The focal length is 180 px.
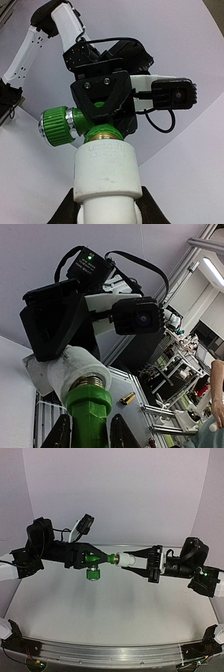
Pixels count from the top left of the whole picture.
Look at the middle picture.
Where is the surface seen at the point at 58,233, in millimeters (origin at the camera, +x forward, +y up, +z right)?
(522, 340, -173)

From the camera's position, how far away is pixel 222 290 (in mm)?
4758

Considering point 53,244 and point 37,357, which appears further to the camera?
point 53,244

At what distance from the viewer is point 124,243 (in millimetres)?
593

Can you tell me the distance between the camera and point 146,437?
0.682m

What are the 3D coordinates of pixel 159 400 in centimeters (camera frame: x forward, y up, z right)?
(256.3, -96.1, 72.0)

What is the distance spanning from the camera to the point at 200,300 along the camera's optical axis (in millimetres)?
5495

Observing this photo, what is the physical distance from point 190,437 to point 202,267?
460.5 cm

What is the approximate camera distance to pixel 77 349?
12.9 centimetres

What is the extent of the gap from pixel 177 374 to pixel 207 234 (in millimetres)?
2241

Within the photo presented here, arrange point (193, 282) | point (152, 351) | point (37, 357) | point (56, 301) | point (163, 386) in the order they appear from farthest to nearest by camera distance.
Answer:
point (193, 282), point (163, 386), point (152, 351), point (56, 301), point (37, 357)

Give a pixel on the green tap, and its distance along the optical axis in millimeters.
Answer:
(89, 417), 87 millimeters

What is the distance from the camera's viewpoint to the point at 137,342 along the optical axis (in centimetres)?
159.3

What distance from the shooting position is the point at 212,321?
17.171 ft

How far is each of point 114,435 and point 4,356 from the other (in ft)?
2.047

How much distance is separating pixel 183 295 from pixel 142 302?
19.084 feet

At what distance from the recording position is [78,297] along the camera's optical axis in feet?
0.527

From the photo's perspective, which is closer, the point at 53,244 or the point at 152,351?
the point at 53,244

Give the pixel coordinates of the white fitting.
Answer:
[69, 368]
